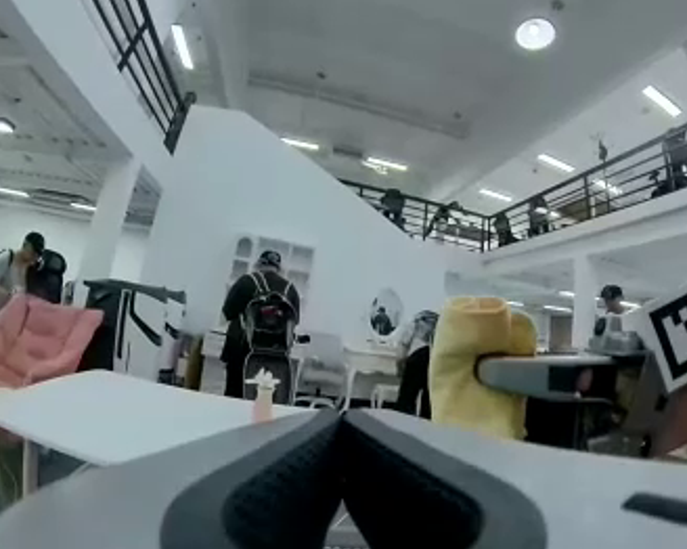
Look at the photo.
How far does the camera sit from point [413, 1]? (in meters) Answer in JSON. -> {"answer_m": 3.89}
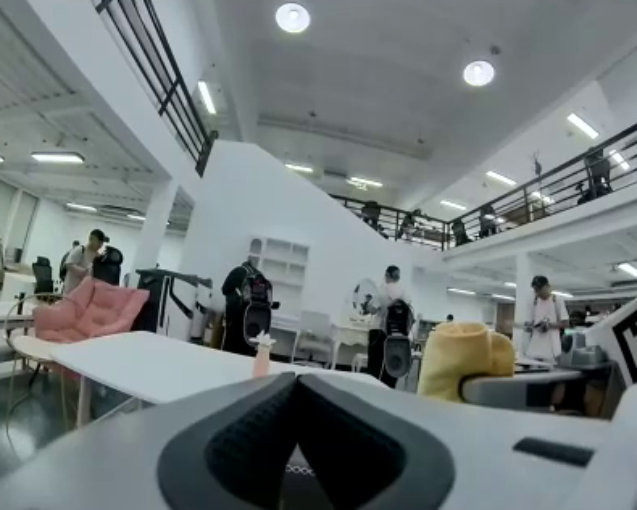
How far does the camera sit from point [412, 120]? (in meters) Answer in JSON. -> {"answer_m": 5.78}
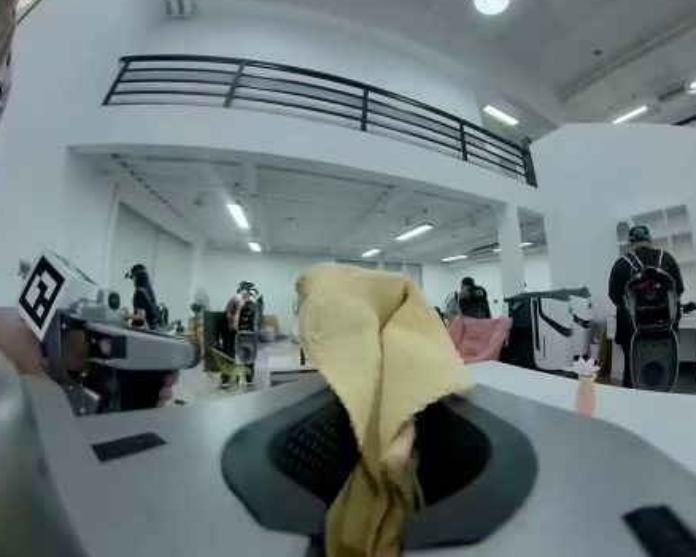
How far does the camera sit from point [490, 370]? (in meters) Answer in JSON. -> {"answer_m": 1.01}
